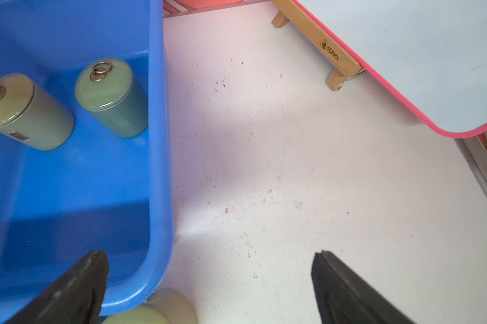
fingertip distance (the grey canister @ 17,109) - 0.331 meters
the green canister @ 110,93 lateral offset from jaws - 0.135 meters to the left
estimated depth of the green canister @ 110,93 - 0.275 meters
